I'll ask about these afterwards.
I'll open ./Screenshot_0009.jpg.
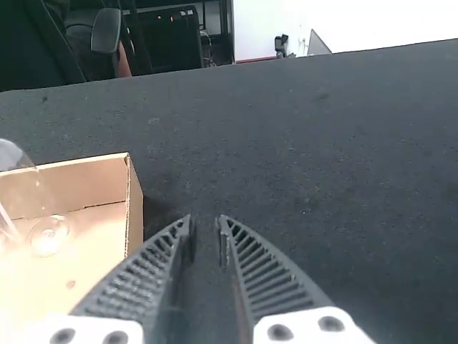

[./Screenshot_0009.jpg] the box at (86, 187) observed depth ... 265 mm
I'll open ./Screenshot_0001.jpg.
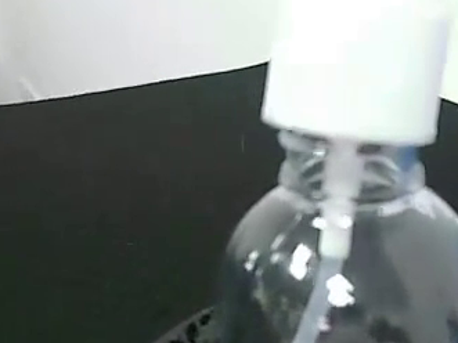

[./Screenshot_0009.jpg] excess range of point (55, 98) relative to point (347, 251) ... 163 mm
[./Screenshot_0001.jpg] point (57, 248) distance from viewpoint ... 259 mm
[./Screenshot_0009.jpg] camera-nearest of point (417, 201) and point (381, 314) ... point (381, 314)
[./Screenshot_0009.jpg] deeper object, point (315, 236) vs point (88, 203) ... point (88, 203)
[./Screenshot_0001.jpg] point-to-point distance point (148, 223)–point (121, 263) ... 30 mm
